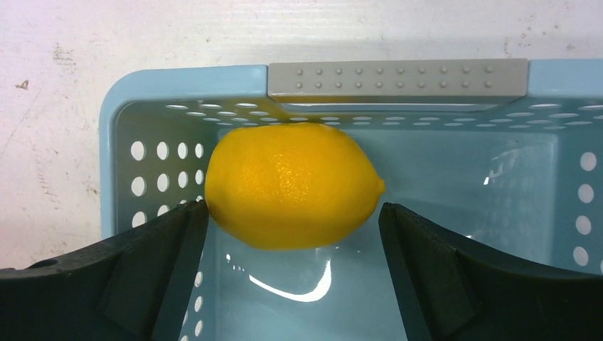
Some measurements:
Someone named the side of the grey handle that the lemon is on and got it wrong. Which side did they name, left or right?
right
If each half of the frame held a separate inventory, which half's inventory, right or left, would contain the grey handle?
right
